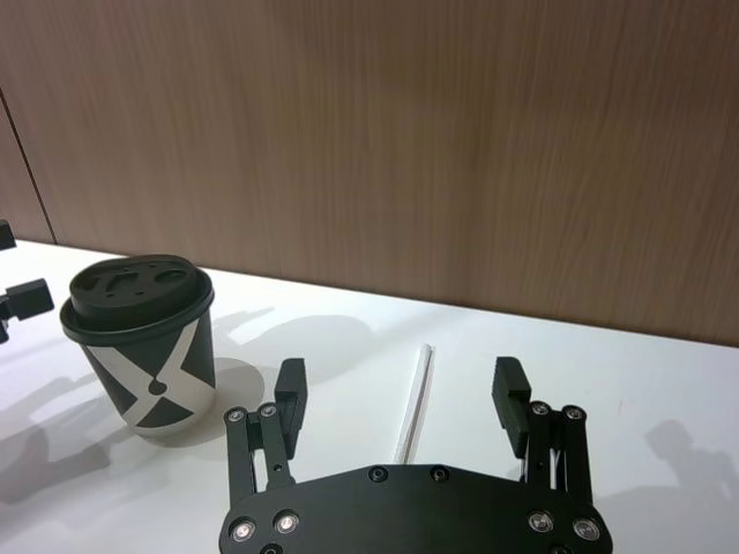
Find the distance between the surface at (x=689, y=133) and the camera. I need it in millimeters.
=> Depth: 319 mm.
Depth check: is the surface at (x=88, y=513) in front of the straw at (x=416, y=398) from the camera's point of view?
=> Yes
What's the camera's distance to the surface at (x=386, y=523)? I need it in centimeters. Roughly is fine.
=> 10 cm from the camera.
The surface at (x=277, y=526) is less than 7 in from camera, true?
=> Yes
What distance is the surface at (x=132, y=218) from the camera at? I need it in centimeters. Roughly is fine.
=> Close to 54 cm.
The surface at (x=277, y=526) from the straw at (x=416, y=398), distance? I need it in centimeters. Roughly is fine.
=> approx 24 cm
